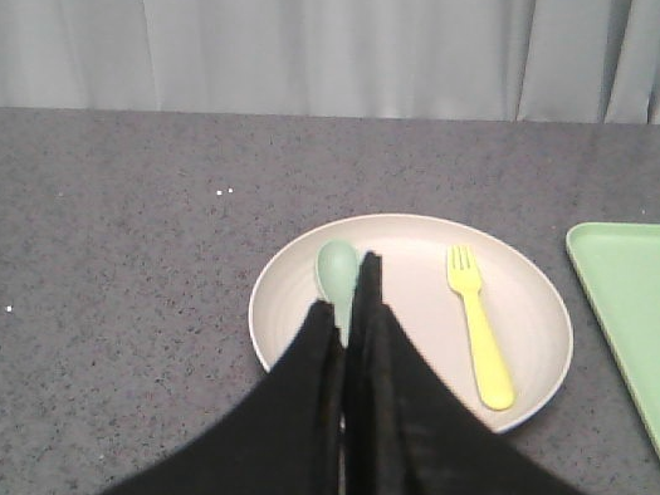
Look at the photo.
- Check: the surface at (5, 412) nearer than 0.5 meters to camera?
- Yes.
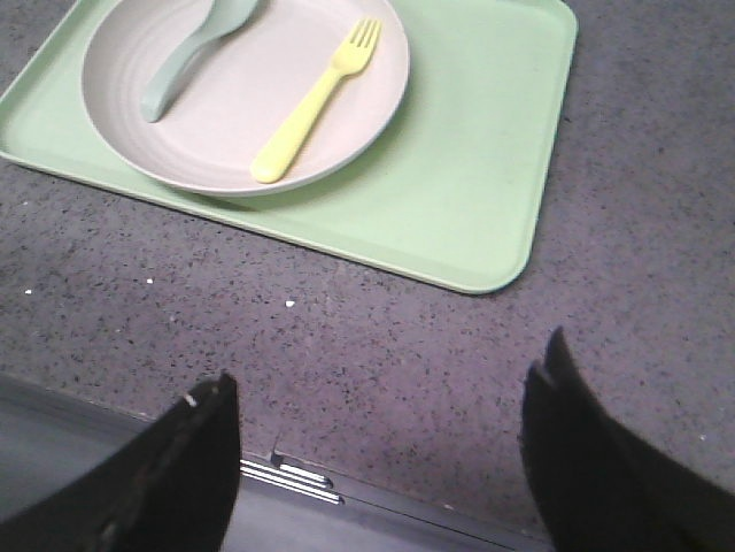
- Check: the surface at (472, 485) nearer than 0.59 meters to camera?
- Yes.
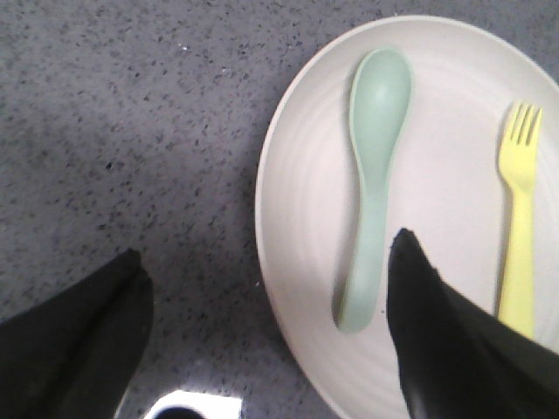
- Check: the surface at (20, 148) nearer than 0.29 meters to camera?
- Yes.
